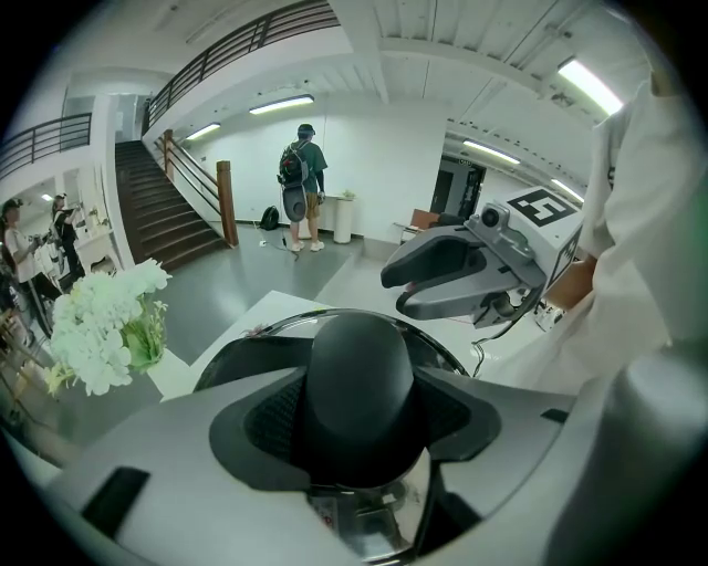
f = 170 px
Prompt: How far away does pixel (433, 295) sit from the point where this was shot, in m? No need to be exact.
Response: 0.12 meters

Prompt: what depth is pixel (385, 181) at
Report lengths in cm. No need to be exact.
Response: 252 centimeters

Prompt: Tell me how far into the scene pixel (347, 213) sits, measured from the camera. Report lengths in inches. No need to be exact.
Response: 100 inches

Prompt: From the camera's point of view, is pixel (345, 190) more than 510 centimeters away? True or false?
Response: false

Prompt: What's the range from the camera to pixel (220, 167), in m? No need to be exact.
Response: 1.63 meters

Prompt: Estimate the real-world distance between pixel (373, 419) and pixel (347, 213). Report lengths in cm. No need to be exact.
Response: 276 centimeters

